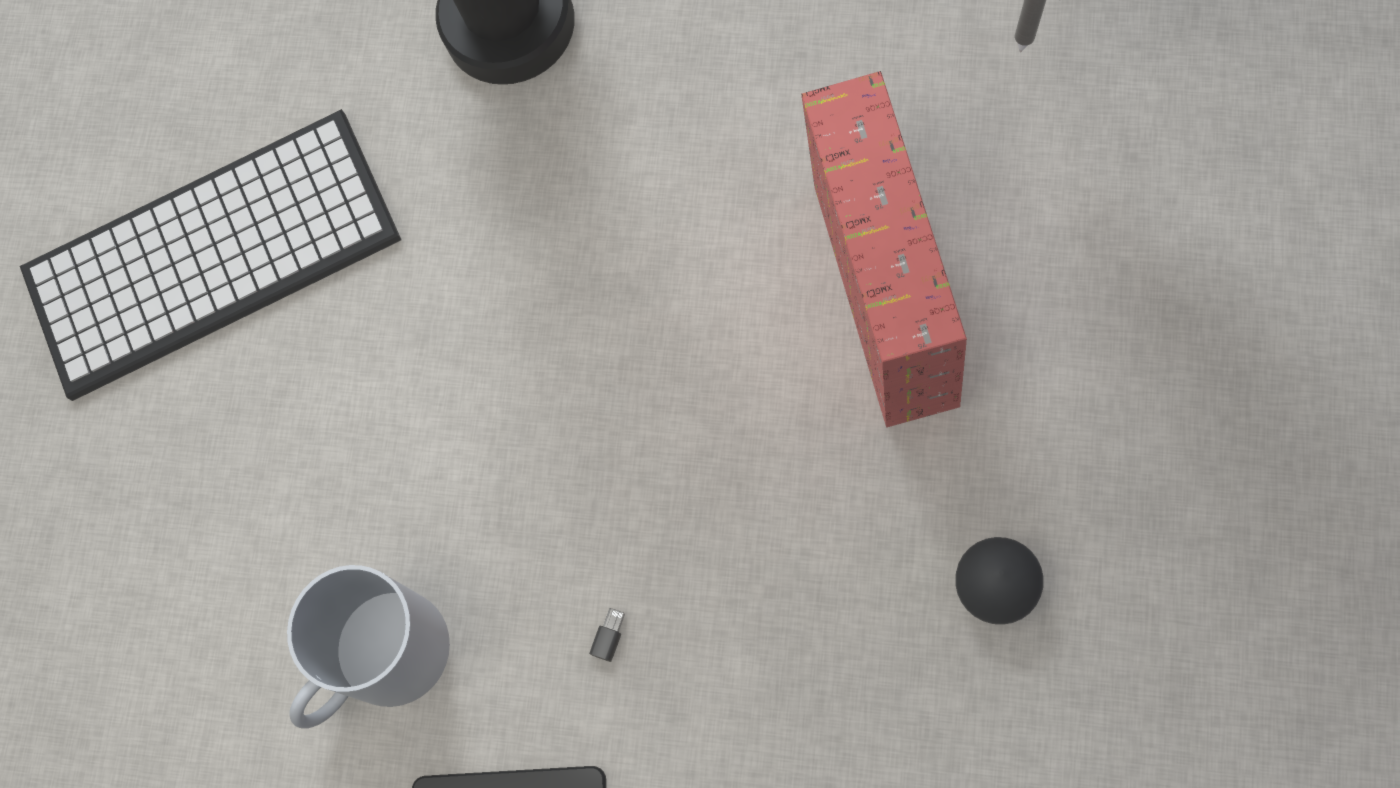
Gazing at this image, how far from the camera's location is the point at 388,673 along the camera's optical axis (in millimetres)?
1147

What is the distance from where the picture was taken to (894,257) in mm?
1119

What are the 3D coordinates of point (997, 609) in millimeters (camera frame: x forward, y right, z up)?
(1158, 210, -152)

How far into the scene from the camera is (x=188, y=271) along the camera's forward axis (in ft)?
4.437

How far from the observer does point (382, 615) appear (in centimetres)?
126.2

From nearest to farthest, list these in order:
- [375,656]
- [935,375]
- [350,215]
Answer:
[935,375]
[375,656]
[350,215]

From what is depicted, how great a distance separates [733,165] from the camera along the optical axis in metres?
1.337

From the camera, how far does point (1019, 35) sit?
1.184m

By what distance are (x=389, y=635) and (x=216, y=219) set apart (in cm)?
38.4

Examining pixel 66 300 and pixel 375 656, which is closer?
pixel 375 656

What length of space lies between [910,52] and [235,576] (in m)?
0.687

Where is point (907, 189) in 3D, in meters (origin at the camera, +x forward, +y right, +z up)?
(1.132, 0.143, 0.141)

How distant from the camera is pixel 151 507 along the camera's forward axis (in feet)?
4.315

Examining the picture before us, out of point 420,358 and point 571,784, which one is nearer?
point 571,784

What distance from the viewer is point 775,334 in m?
1.291

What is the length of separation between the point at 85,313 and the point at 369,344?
0.241 meters

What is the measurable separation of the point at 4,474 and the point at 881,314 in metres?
0.738
